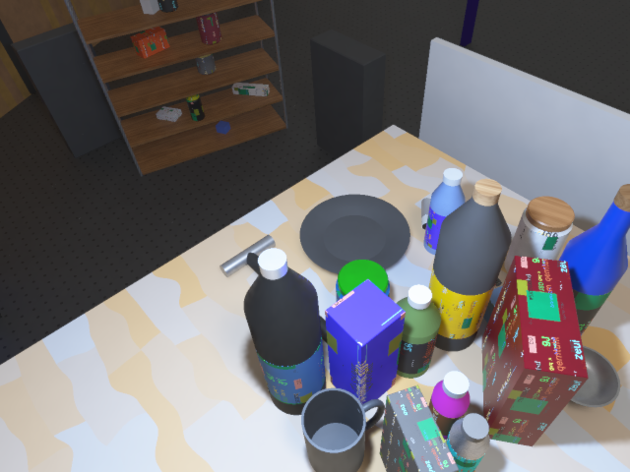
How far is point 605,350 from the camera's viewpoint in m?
0.74

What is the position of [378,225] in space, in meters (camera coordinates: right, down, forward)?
(0.125, -0.020, 0.942)

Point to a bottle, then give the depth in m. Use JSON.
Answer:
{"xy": [285, 332], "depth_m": 0.531}

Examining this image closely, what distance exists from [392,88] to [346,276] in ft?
6.72

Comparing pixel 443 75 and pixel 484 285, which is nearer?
pixel 484 285

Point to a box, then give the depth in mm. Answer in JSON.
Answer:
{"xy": [364, 341], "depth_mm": 553}

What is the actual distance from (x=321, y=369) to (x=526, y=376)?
0.851ft

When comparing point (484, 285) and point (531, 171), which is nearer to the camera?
point (484, 285)

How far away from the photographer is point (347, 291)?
72.7 cm

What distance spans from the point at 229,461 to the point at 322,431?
0.14 metres

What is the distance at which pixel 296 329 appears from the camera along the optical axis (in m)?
0.53

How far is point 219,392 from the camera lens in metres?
0.73

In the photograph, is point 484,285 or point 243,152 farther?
point 243,152

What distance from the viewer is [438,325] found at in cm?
64.9

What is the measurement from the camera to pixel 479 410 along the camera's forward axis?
0.69m

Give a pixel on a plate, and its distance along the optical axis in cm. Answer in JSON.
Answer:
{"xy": [354, 232], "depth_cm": 93.4}

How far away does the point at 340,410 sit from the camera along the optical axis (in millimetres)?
654

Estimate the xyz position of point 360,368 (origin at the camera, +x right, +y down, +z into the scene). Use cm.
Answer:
(5.6, 16.3, 58.9)

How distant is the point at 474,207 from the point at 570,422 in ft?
1.18

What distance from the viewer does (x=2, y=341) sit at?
65.10 inches
